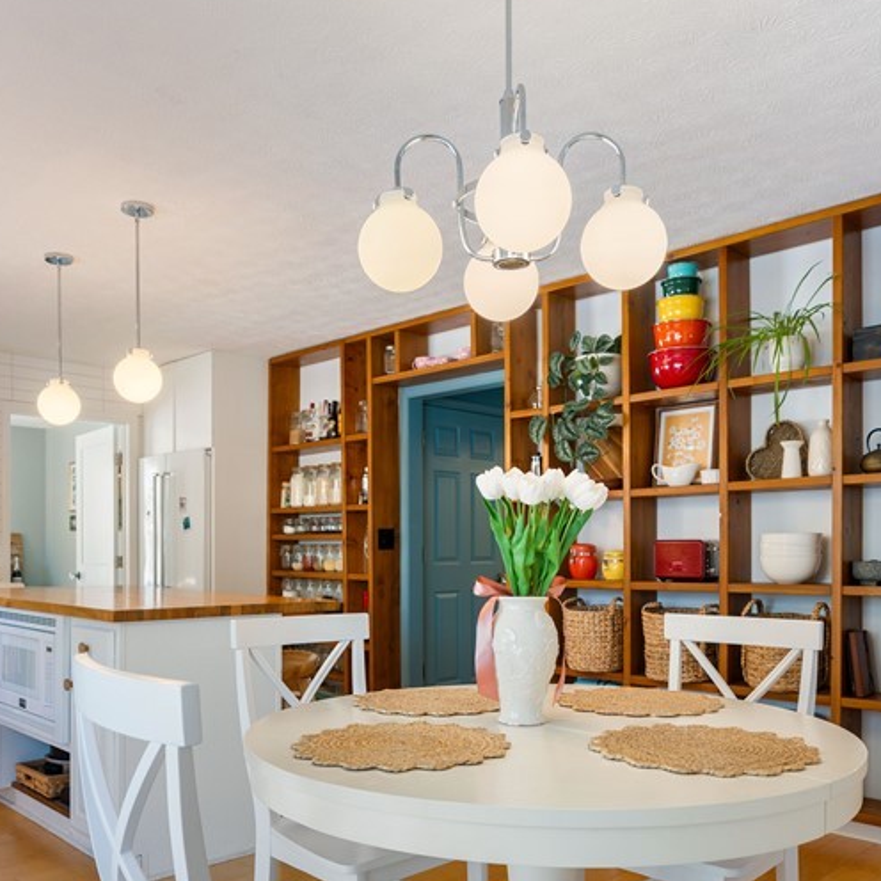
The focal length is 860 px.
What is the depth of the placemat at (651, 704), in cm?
205.1
